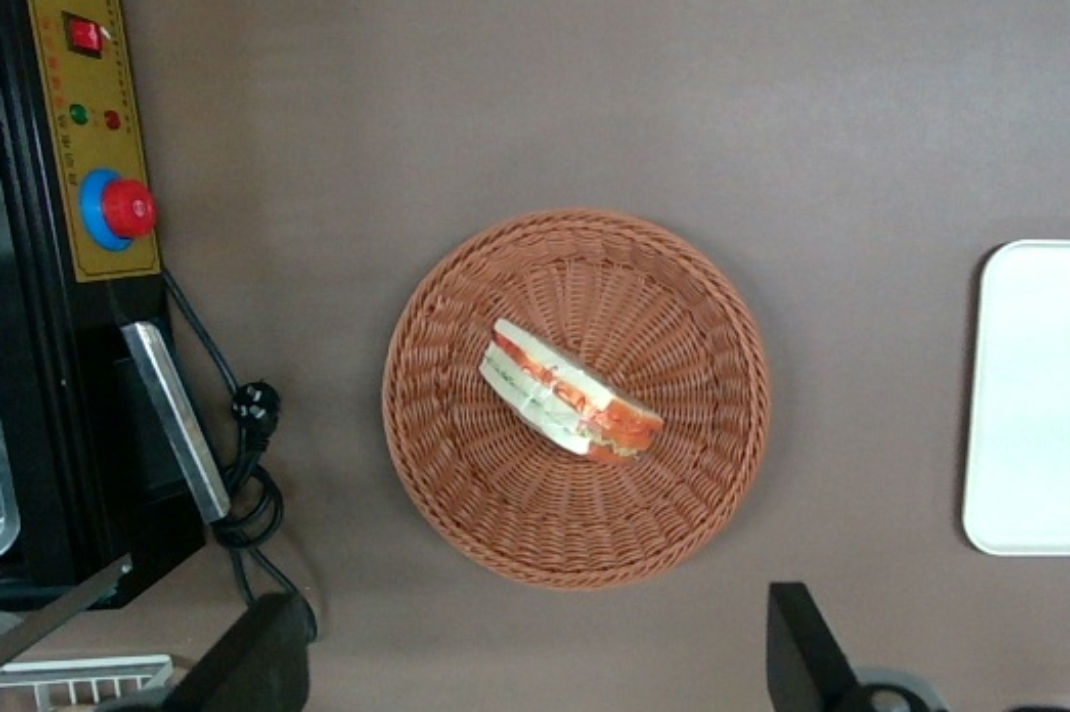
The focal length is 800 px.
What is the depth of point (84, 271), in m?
0.54
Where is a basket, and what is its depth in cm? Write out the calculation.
Location: (604, 285)
Endpoints: (383, 398), (768, 398)
Size in pixels = 768 − 383 = 385 px
Physical size ≈ 29.1 cm
Depth = focal length × physical size / size in pixels = 800 × 29.1 / 385 = 60.5 cm
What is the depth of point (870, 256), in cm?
64.2
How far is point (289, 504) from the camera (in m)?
0.67
